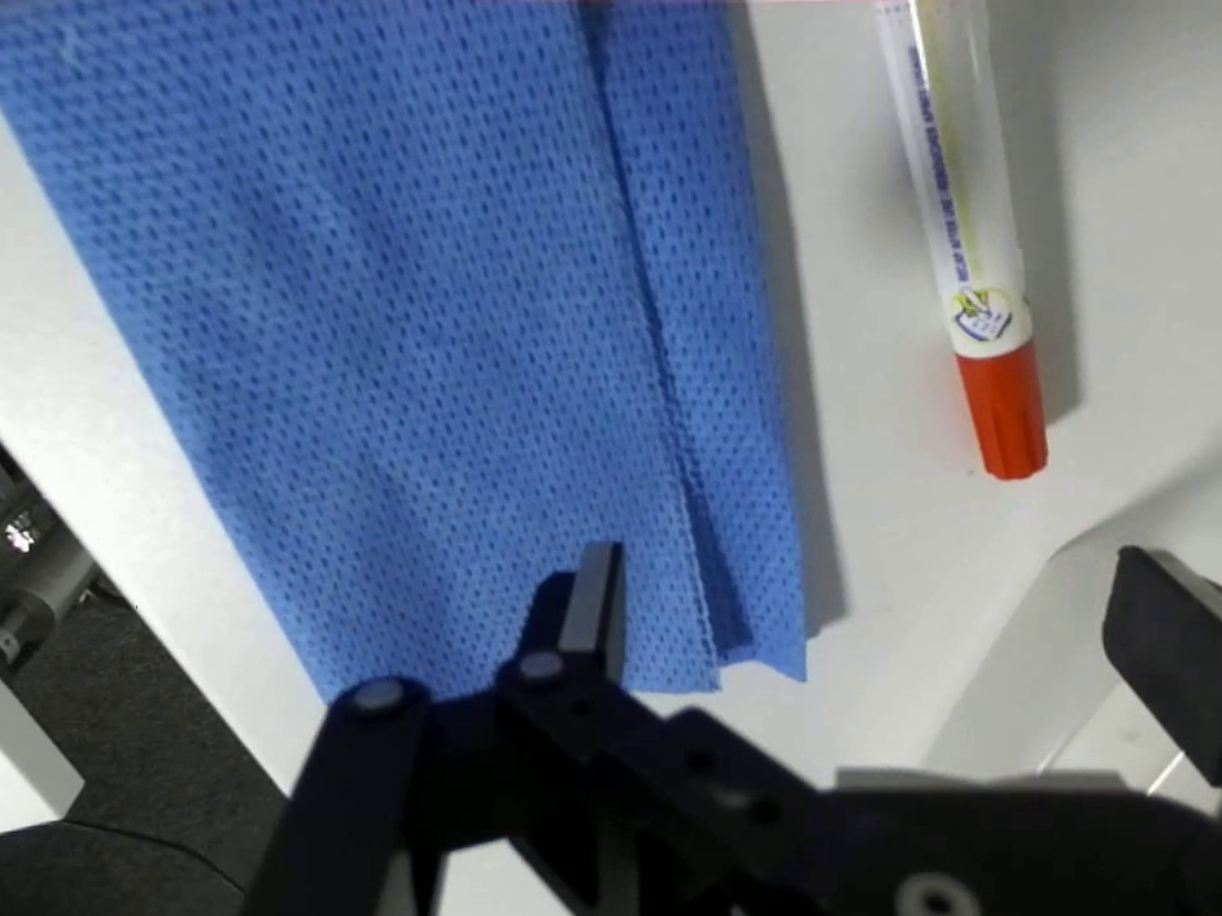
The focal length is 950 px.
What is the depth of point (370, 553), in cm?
22.7
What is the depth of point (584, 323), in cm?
20.6
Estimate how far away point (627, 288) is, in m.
0.202
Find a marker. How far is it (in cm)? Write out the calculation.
Location: (939, 62)
Edge pixels: (927, 242), (1015, 230)
Size in the image = √((1015 - 927)² + (242 - 230)²) = 89 px
Real size ≈ 1.8 cm
Depth = focal length × real size / size in the image = 950 × 1.8 / 89 = 19.2 cm
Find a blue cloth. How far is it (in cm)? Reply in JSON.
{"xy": [404, 196], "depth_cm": 18.7}
